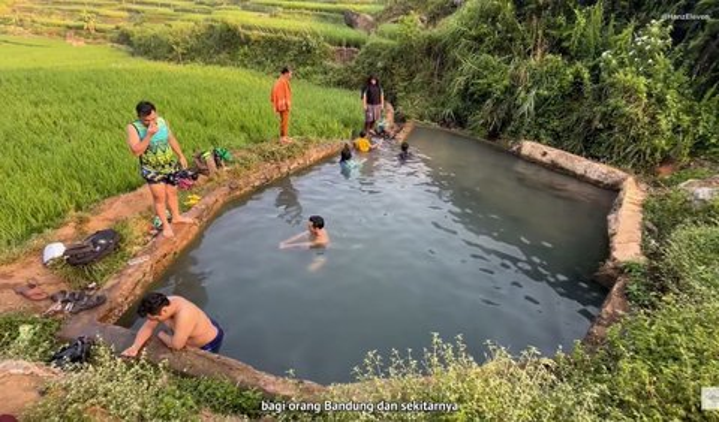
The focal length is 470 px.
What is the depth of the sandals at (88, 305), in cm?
489.6
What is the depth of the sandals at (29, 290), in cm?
502.9
